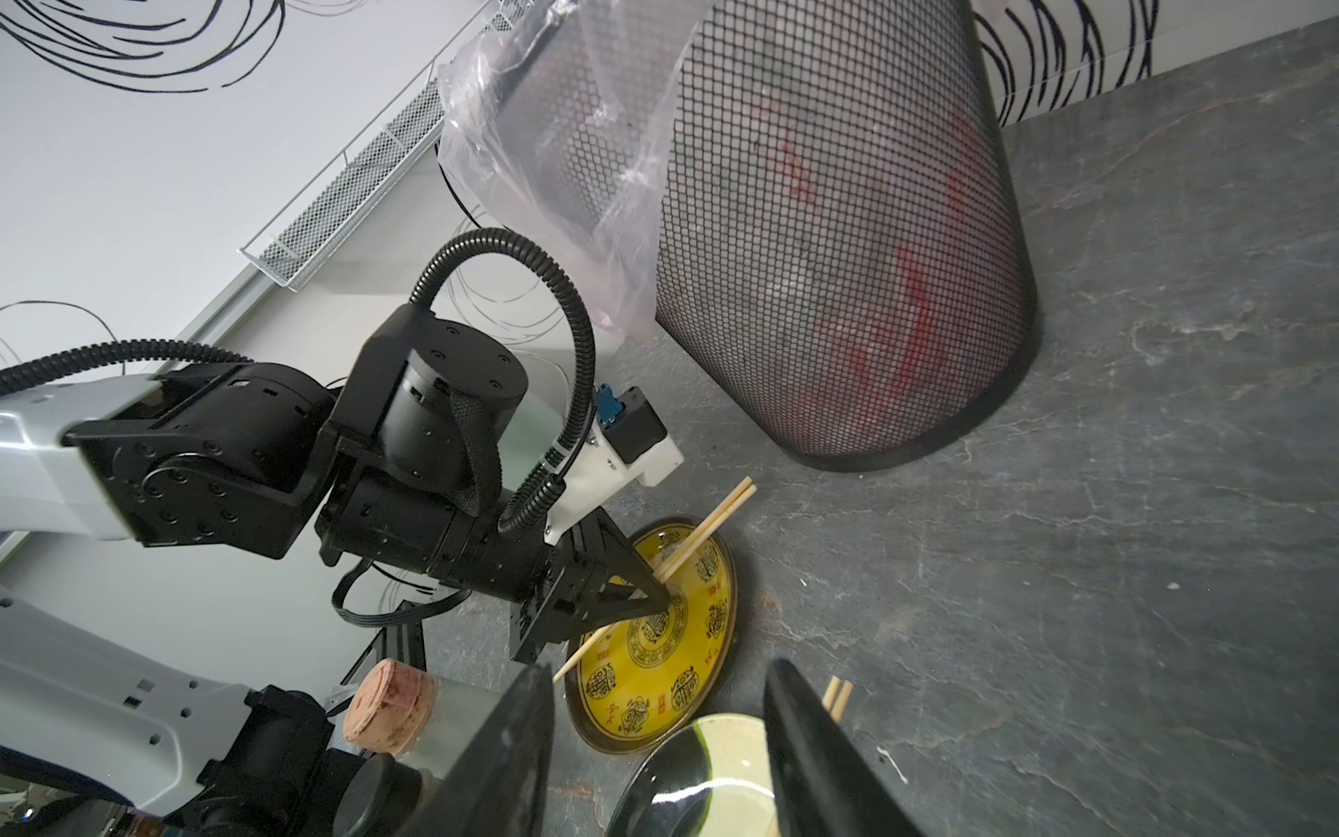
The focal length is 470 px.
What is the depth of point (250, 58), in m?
0.541
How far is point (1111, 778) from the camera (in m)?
0.156
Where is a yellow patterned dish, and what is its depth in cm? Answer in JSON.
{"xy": [644, 678], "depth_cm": 30.6}
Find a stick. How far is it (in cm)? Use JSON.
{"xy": [690, 545], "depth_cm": 32.3}
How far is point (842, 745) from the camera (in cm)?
7.0
